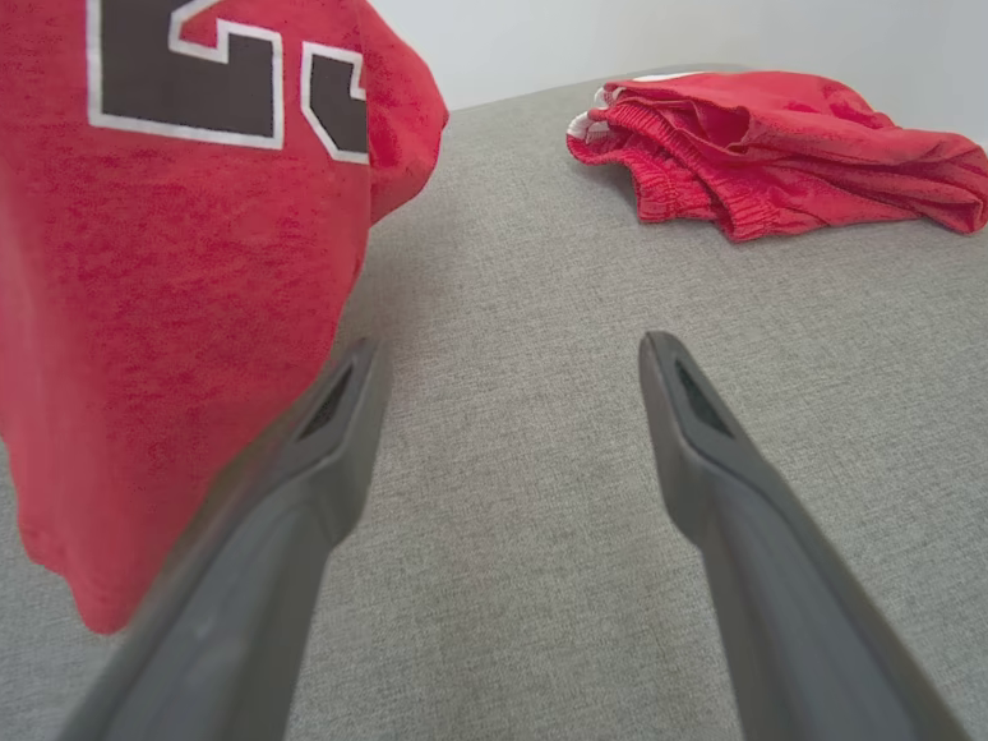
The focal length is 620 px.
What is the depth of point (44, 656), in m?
0.184
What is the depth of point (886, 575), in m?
0.182
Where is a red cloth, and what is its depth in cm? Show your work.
Position in the image: (758, 152)
Opposite edges: (580, 160), (982, 151)
Size in the image = √((982 - 580)² + (160 - 151)²) = 402 px
Physical size ≈ 19.0 cm
Distance from the camera = focal length · physical size / size in the image = 620 · 19.0 / 402 = 29.3 cm
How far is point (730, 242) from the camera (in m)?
0.294
